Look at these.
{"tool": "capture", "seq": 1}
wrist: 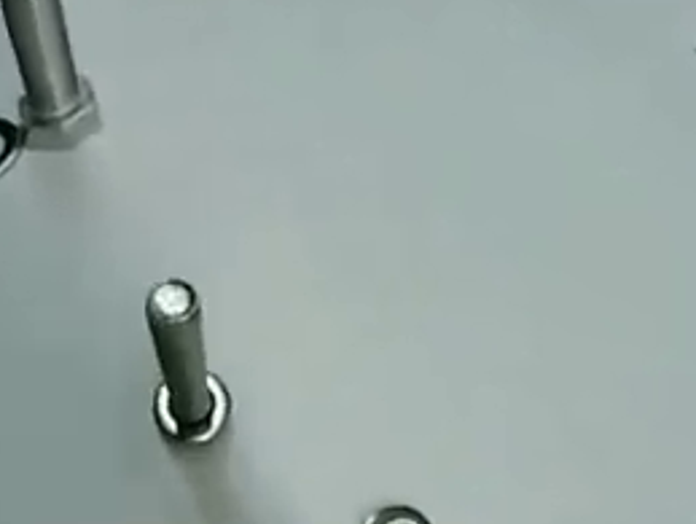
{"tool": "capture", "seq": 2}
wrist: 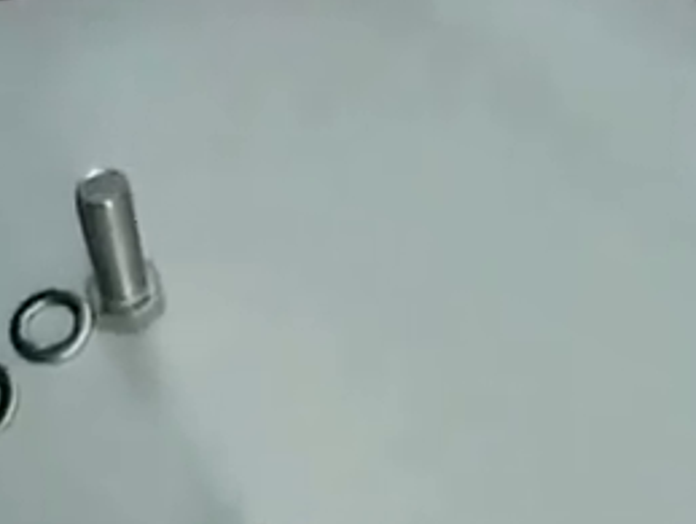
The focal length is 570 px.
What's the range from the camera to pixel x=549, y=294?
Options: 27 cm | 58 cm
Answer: 27 cm
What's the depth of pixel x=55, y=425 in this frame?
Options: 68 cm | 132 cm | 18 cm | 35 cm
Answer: 18 cm
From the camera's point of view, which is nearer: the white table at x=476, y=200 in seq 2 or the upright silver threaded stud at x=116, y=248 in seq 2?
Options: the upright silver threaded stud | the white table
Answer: the upright silver threaded stud
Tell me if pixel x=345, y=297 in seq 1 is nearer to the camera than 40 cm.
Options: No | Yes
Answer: Yes
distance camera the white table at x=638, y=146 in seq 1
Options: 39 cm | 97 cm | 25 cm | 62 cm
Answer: 25 cm
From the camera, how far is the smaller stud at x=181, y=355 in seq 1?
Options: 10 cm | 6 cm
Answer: 10 cm
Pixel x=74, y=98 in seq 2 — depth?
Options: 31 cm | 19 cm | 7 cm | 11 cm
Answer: 31 cm
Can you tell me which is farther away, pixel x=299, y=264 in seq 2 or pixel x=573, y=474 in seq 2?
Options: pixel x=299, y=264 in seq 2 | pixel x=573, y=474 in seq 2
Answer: pixel x=299, y=264 in seq 2
